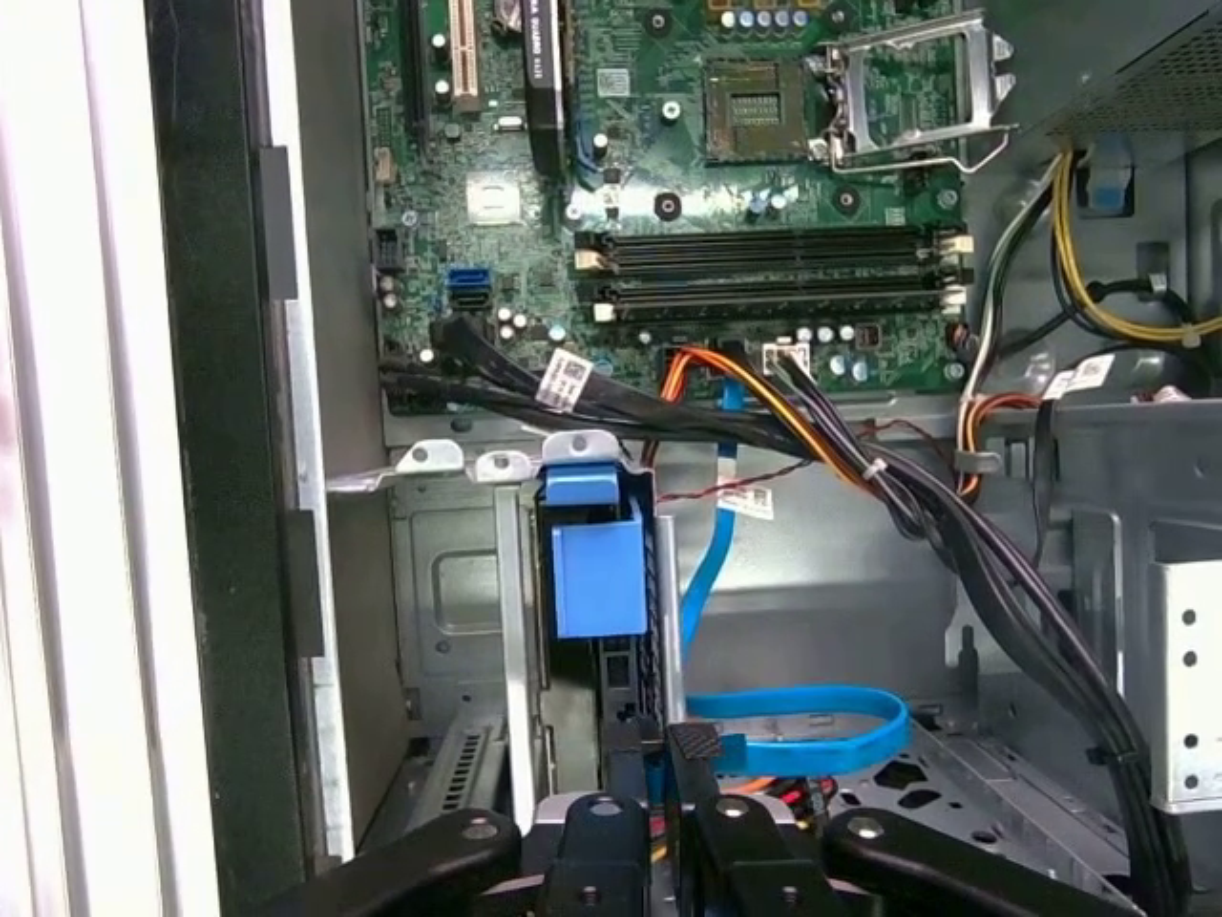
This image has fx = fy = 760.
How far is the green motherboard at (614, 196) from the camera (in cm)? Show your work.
Actual size ≈ 24.3 cm
Endpoints: (373, 196), (959, 196)
Size in the image = 959 - 373 = 586 px
Depth = focal length × actual size / size in the image = 760 × 24.3 / 586 = 31.5 cm
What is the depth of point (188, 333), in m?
0.153
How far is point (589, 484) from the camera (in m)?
0.170
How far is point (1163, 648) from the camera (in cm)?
17.9
